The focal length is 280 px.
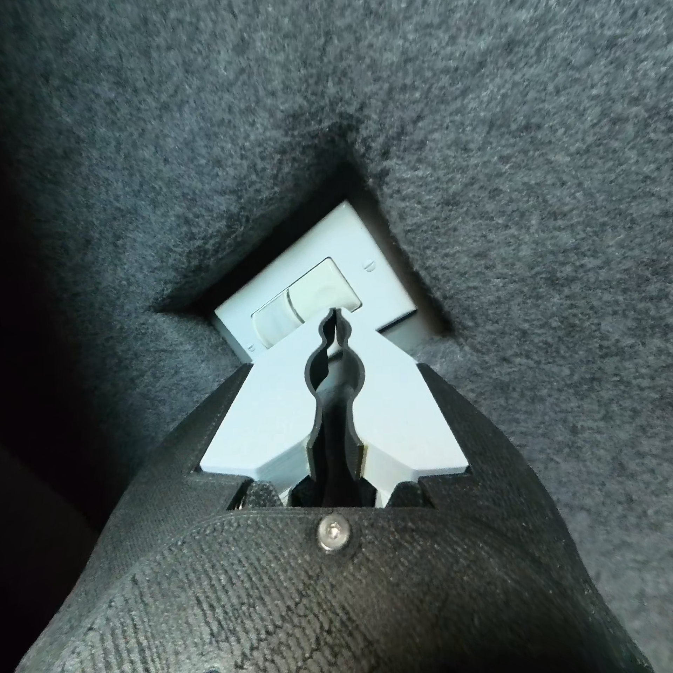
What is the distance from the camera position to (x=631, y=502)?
123 mm

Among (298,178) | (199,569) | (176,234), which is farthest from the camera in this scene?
(176,234)

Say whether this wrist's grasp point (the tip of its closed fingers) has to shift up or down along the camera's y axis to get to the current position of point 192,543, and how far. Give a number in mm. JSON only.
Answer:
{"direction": "down", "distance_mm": 49}

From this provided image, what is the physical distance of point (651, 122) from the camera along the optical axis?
8.0cm

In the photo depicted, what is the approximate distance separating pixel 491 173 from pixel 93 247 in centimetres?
19.7

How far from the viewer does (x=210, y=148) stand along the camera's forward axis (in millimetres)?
119

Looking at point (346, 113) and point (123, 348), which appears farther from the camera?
point (123, 348)

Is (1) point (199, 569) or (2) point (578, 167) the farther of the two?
(2) point (578, 167)

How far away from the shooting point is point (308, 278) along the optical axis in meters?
0.157

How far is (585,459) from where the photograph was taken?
122 mm

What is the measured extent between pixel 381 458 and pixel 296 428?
0.075ft

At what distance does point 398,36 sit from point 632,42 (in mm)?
64

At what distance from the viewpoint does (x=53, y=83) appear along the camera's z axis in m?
0.126

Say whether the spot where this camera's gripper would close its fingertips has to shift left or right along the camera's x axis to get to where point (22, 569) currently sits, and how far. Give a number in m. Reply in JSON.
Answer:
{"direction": "left", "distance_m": 0.301}

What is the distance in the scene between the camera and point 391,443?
7.0cm

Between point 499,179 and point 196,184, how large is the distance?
12.4 centimetres

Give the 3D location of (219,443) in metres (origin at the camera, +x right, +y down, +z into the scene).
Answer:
(-0.029, 0.027, 0.070)

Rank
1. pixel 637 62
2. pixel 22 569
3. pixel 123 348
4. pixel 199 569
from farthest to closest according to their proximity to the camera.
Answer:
pixel 22 569 > pixel 123 348 > pixel 637 62 > pixel 199 569

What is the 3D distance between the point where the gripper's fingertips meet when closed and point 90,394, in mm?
198

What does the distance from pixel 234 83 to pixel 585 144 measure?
0.123m

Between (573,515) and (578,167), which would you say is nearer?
(578,167)

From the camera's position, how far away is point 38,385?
0.729 ft

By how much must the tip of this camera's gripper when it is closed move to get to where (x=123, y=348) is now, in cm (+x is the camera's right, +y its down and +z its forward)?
(-13.7, 2.1, 2.8)

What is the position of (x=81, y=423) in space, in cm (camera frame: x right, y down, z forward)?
(-20.6, 7.0, 22.8)

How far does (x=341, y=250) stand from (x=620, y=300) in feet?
0.370

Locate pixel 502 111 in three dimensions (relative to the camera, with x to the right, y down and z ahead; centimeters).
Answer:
(5.2, -7.1, 8.9)

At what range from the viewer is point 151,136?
12.4 cm
